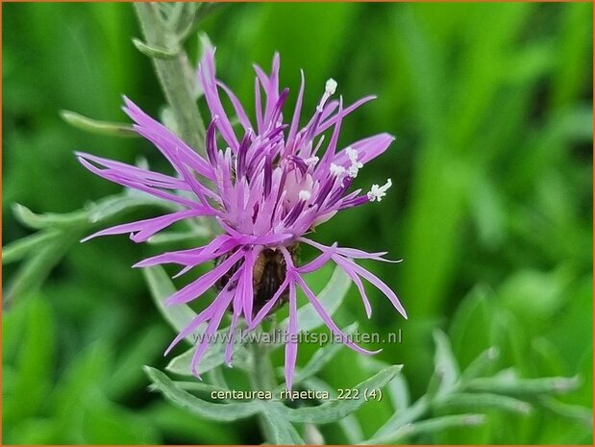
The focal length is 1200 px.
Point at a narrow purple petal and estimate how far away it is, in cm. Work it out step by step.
Position in the image: (291, 338)
Edges: (289, 389), (293, 283)
Size in pixels = √((293 - 289)² + (389 - 283)²) = 106 px
True size ≈ 1.2 cm
Distance = focal length · true size / size in pixels = 1200 · 1.2 / 106 = 13.6 cm
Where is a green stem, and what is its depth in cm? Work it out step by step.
Position in the image: (262, 382)
Edges: (258, 342), (267, 443)
Size in pixels = √((267 - 258)² + (443 - 342)²) = 101 px
True size ≈ 1.3 cm
Distance = focal length · true size / size in pixels = 1200 · 1.3 / 101 = 15.4 cm
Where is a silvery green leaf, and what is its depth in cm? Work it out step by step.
Position in the image: (342, 405)
Edges: (293, 421), (400, 370)
Size in pixels = √((400 - 293)² + (421 - 370)²) = 119 px
True size ≈ 1.4 cm
Distance = focal length · true size / size in pixels = 1200 · 1.4 / 119 = 14.1 cm
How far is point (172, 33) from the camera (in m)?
0.147
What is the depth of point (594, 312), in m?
0.221
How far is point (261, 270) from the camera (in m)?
0.136
